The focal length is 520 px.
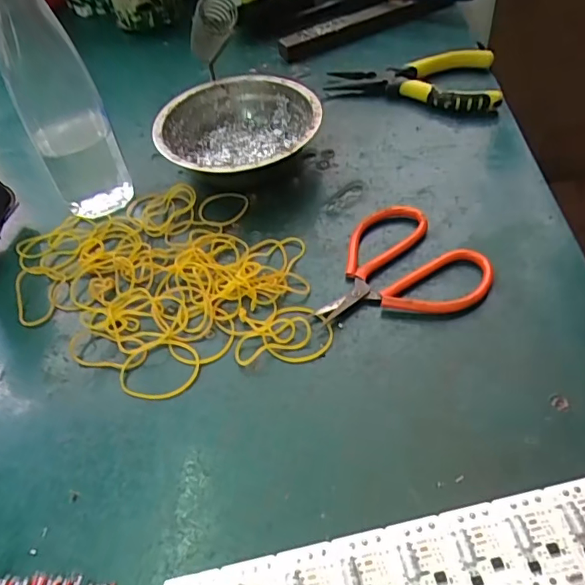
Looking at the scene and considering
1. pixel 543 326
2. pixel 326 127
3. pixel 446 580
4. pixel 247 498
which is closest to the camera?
pixel 446 580

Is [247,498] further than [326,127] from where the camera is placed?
No

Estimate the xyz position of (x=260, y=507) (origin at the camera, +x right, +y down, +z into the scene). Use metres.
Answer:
(-0.015, 0.104, 0.251)

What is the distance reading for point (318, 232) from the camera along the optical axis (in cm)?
36.8

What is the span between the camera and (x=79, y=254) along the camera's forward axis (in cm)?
36.6

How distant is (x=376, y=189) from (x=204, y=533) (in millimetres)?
260

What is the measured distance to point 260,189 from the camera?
0.395 m

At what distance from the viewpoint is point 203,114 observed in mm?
429

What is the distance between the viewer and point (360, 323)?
1.037 feet

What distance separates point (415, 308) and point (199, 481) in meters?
0.157

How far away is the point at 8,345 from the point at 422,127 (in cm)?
34.8

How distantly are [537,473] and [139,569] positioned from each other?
0.632ft

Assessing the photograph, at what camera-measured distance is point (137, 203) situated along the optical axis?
15.88 inches

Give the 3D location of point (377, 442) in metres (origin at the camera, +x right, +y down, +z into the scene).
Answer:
(0.044, 0.077, 0.267)

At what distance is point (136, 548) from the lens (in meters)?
0.243

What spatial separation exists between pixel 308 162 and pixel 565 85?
19.11 inches

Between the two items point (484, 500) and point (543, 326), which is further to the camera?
point (543, 326)

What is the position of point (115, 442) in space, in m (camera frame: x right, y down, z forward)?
(-0.095, 0.081, 0.278)

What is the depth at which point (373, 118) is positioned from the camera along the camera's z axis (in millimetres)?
436

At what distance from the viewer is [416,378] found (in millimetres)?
288

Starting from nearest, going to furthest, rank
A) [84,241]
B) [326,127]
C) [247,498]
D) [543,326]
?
1. [247,498]
2. [543,326]
3. [84,241]
4. [326,127]

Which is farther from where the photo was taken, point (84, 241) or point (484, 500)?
point (84, 241)

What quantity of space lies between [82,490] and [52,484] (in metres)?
0.017
